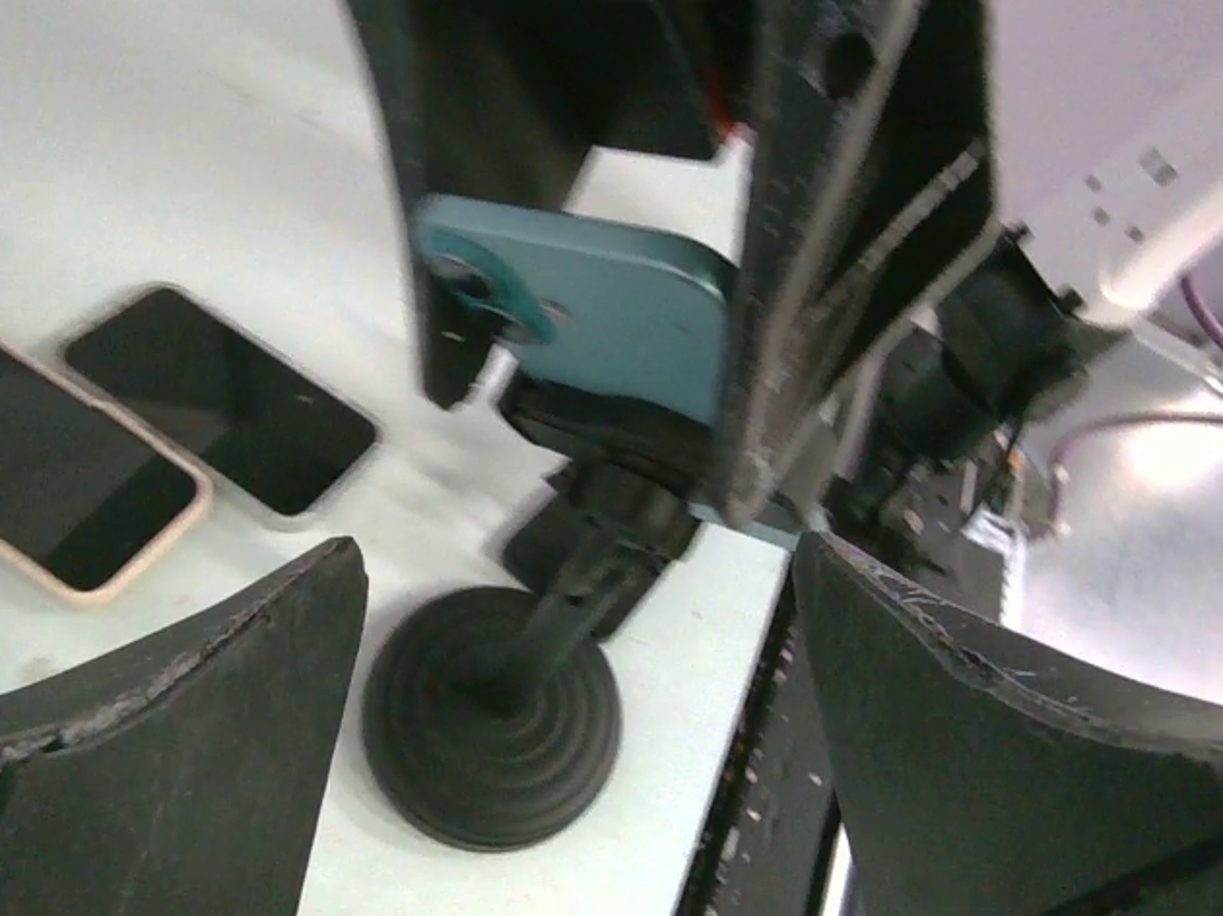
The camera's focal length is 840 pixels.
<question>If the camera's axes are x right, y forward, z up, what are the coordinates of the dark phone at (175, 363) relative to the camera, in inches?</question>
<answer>-7.8, 15.8, 1.7</answer>
